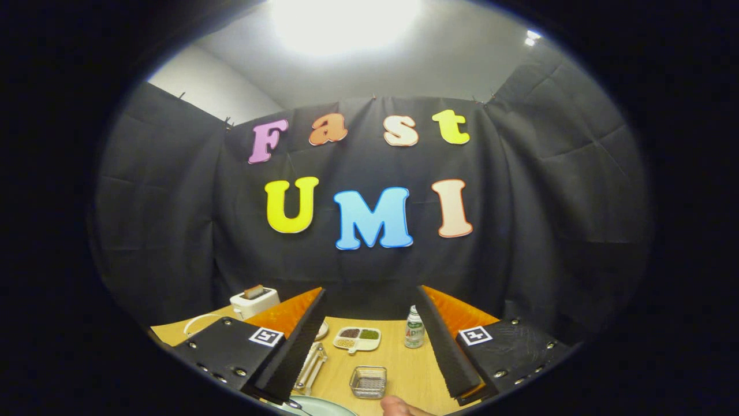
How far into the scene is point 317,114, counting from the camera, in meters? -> 0.86 meters
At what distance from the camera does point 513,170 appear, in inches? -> 28 inches
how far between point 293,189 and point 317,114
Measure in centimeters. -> 50 centimeters
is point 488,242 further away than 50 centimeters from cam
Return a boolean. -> true
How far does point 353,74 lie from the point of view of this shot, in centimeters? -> 111 centimeters
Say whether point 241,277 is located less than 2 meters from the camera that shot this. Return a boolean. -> true
